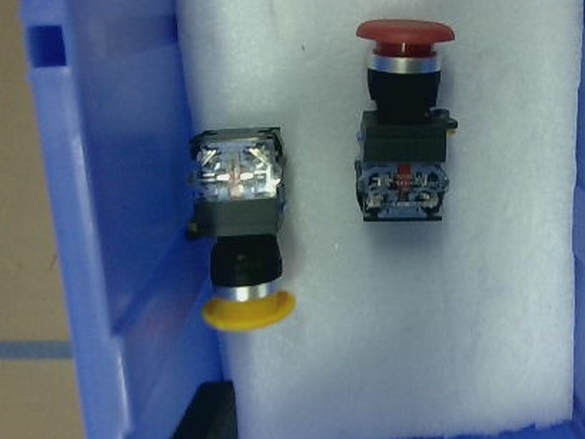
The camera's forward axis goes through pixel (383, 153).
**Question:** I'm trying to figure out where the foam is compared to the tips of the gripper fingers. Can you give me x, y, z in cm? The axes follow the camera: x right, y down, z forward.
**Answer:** (0.9, 2.2, 14.0)

